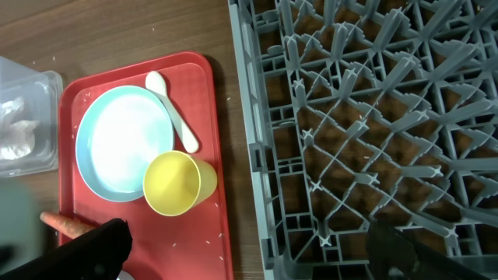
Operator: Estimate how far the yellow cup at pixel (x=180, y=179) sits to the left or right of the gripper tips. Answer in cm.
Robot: I'd say 10 cm left.
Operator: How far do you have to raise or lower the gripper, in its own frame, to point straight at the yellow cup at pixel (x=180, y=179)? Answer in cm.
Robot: The gripper should go 13 cm down.
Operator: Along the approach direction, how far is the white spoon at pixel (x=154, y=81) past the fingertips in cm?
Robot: Approximately 33 cm.
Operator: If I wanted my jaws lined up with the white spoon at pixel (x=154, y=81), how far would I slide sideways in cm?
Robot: Best guess: 15 cm left.
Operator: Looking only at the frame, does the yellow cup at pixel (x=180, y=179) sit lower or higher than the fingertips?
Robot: In the frame, the yellow cup at pixel (x=180, y=179) appears higher than the fingertips.
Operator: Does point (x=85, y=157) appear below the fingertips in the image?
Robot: No.
